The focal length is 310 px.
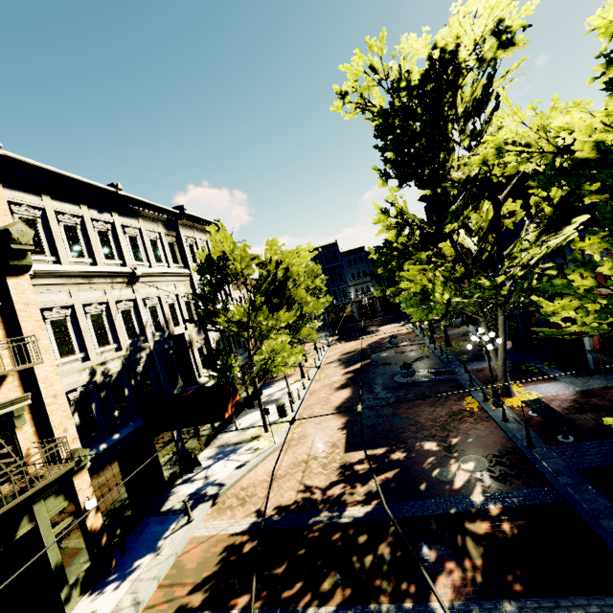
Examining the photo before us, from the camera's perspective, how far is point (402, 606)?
22.6 ft

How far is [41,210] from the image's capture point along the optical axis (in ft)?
37.8

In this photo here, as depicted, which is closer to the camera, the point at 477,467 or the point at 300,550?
the point at 300,550

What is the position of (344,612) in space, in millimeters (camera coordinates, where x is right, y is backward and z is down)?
(876, -7094, 7083)

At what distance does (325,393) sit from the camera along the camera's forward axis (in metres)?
21.9

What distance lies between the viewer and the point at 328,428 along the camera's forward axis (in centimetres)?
1638

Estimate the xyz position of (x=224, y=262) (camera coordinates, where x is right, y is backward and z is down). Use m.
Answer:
(-4.20, -15.73, -2.24)

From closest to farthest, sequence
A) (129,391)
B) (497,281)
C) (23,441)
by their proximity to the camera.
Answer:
1. (23,441)
2. (497,281)
3. (129,391)

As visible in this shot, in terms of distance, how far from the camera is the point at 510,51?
10438mm

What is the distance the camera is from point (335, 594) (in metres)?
7.56

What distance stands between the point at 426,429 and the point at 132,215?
58.9 ft

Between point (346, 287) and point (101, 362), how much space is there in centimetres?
4463

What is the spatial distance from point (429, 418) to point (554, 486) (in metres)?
5.99

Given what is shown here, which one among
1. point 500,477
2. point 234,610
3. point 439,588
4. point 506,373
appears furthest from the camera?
point 506,373

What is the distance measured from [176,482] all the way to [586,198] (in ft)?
58.1

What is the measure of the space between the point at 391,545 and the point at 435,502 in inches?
81.4

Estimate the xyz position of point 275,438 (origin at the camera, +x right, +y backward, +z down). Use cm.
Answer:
(-168, -1653, 710)

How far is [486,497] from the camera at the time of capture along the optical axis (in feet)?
30.5

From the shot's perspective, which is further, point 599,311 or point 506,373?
point 506,373

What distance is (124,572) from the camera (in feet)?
32.3

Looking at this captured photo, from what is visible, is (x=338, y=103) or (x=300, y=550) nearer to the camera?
(x=300, y=550)

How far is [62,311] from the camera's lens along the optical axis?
11.3 metres

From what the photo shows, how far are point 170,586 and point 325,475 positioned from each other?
5995mm
